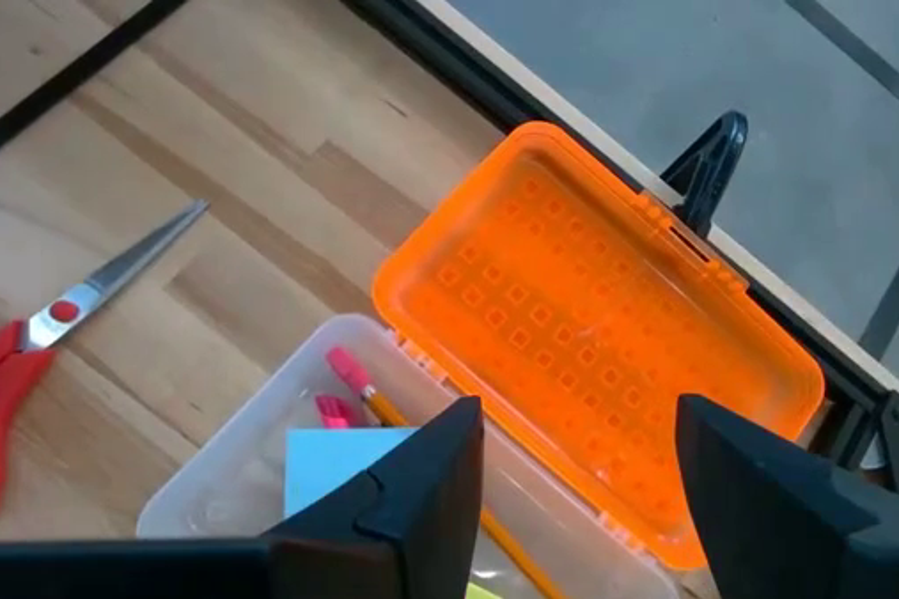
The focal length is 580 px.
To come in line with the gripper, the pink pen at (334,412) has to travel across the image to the right.
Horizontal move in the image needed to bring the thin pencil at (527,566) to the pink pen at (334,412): left.
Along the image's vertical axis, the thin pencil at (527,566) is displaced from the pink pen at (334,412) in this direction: down.
